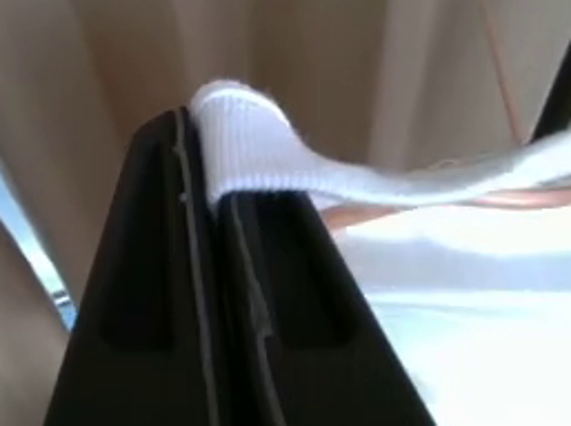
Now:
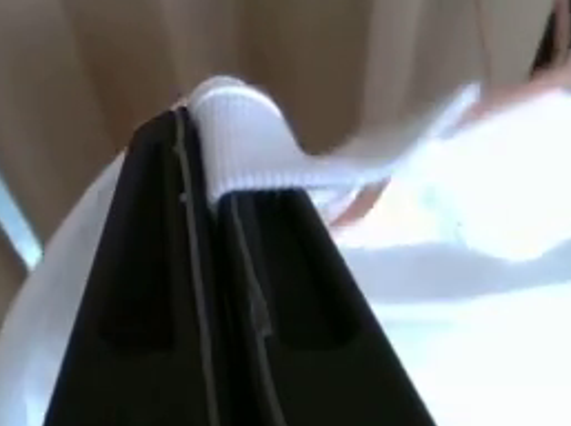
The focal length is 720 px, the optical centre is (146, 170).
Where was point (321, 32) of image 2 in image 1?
[334, 32]
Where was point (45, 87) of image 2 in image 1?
[54, 88]
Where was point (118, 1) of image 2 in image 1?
[130, 0]
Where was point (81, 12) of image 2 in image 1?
[91, 11]
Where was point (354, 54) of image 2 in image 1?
[367, 55]
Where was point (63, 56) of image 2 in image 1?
[72, 57]
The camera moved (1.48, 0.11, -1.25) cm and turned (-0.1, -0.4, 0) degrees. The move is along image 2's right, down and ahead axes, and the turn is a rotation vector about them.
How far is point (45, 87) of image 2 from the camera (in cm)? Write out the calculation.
Match in image 1: (54, 88)
Lens distortion: small
With the camera's turn undone = (54, 88) rotated by (0.1, 0.4, 0) degrees = (59, 87)
Disparity in x = 59 - 45 = 14 px
Pixels from centre = 59 - 146 = -87 px
Depth = (focal length * move right - pixels from centre * move ahead) / disparity = (720 * 1.48 - (-87) * (-1.25)) / 14 = (1065.6 - 108.75) / 14 = 956.85 / 14 = 68.3 cm
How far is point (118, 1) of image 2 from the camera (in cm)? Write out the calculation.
Match in image 1: (130, 0)
Lens distortion: small
With the camera's turn undone = (130, 0) rotated by (0.1, 0.4, 0) degrees = (135, -1)
Disparity in x = 135 - 118 = 17 px
Pixels from centre = 135 - 146 = -11 px
Depth = (focal length * move right - pixels from centre * move ahead) / disparity = (720 * 1.48 - (-11) * (-1.25)) / 17 = (1065.6 - 13.75) / 17 = 1051.85 / 17 = 61.9 cm
